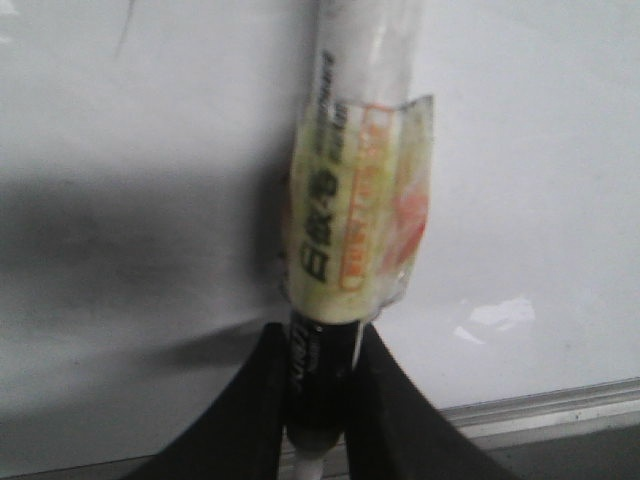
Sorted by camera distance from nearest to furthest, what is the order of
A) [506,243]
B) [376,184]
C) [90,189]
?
[376,184], [90,189], [506,243]

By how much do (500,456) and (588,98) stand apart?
0.405ft

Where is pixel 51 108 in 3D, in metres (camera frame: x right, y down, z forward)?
(-0.050, -0.021, 0.093)

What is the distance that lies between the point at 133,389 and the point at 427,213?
3.54 inches

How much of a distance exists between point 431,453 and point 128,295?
0.260ft

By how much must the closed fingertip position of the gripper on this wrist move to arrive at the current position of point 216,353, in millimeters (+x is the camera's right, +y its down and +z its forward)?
(-27, 2, 14)

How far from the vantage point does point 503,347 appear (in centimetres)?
14.4

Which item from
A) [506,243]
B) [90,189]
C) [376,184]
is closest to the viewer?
[376,184]

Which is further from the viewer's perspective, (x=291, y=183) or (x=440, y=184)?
(x=440, y=184)

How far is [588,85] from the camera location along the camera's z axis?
4.10 inches

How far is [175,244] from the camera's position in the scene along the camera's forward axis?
11.1 cm

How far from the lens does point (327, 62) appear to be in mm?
68

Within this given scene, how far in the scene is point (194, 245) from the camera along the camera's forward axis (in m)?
0.11

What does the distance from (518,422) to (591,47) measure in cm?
12.0

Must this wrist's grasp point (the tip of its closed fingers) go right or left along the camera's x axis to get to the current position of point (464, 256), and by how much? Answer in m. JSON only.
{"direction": "right", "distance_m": 0.037}

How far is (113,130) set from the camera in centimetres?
9.6

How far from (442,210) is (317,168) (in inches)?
1.97

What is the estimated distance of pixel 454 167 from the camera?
4.33 inches

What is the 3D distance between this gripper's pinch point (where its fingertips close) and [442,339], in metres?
0.04

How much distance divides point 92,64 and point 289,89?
0.04 metres

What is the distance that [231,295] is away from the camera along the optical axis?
4.78 inches

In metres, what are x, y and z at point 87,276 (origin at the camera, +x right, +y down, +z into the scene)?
(-0.053, 0.013, 0.113)

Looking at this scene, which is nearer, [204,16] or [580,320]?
[204,16]

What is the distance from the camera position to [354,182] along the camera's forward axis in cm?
7.5

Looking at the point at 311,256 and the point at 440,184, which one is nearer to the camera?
the point at 311,256

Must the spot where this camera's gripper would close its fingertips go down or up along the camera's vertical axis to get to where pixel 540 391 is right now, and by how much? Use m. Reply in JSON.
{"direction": "down", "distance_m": 0.022}

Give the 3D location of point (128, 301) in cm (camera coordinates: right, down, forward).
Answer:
(-4.6, 1.9, 11.8)
